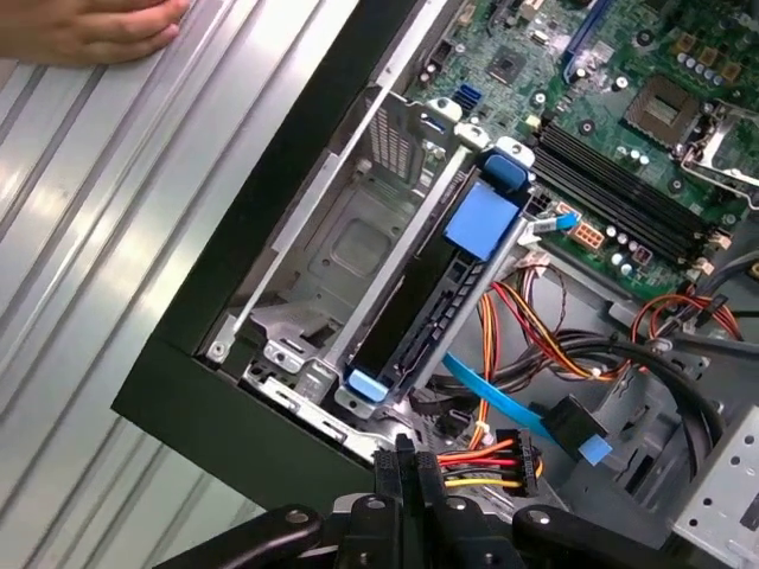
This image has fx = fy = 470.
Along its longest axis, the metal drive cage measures 13.7 cm.
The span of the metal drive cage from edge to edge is 8.5 cm.
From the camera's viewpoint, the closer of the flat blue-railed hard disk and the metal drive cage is the flat blue-railed hard disk.
